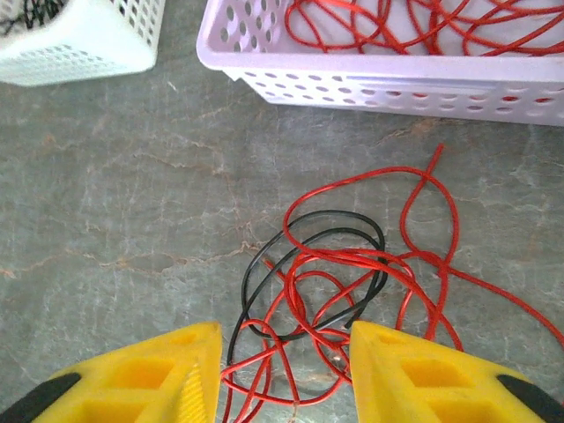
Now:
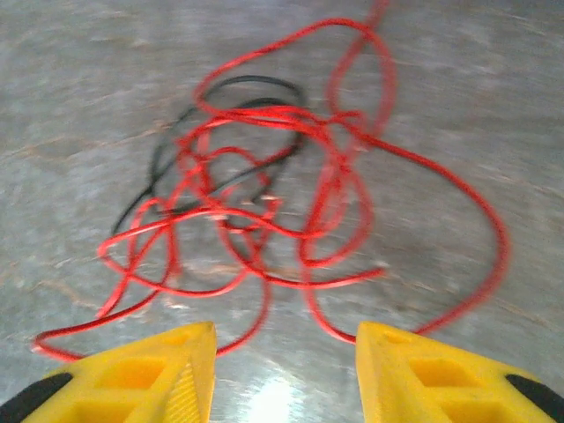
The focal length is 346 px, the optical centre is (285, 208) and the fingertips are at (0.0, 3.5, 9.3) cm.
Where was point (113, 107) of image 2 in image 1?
[200, 228]
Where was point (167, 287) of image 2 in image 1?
[270, 396]
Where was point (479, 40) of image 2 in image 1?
[528, 183]
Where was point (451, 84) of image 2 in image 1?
[508, 219]
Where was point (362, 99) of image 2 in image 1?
[431, 229]
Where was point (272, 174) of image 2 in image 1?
[359, 297]
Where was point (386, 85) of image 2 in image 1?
[450, 218]
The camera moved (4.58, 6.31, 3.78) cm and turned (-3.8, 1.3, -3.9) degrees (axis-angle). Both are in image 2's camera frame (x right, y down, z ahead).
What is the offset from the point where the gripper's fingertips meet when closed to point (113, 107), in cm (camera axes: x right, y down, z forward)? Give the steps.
Match in image 1: (200, 228)
Lens distortion: small
Corrected for the turn = (200, 228) rotated by (3.8, -1.3, 3.9) degrees = (191, 199)
Parallax in y = 199 - 107 = 92 px
Pixels from centre = 199 - 208 = -9 px
Depth = (focal length * move down - pixels from centre * move ahead) / parallax = (346 * 6.31 - (-9) * 3.78) / 92 = (2183.26 - (-34.02)) / 92 = 2217.28 / 92 = 24.1 cm
Right of the camera: about -12.2 cm
Down from the camera: about -7.1 cm
From the fingertips = (right, down, depth) - fingertips = (-12.2, -7.1, 24.1) - (0.0, 3.5, 9.3) = (-12.2, -10.6, 14.8) cm
Would the fingertips close on that exact spot? no
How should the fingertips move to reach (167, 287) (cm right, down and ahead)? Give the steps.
Match in image 1: (270, 396)
Lens distortion: small
Corrected for the turn = (270, 396) rotated by (3.8, -1.3, 3.9) degrees = (251, 366)
Parallax in x = 251 - 167 = 84 px
Pixels from centre = 251 - 285 = -34 px
Depth = (focal length * move right - pixels from centre * move ahead) / parallax = (346 * 4.58 - (-34) * 3.78) / 84 = (1584.68 - (-128.52)) / 84 = 1713.2 / 84 = 20.4 cm
Right of the camera = (x - centre x) * depth / focal length = (167 - 285) * 20.4 / 346 = -7.0 cm
Down from the camera = (y - centre y) * depth / focal length = (287 - 208) * 20.4 / 346 = 4.7 cm
From the fingertips = (right, down, depth) - fingertips = (-7.0, 4.7, 20.4) - (0.0, 3.5, 9.3) = (-7.0, 1.2, 11.1) cm
Would the fingertips close on that exact spot? no
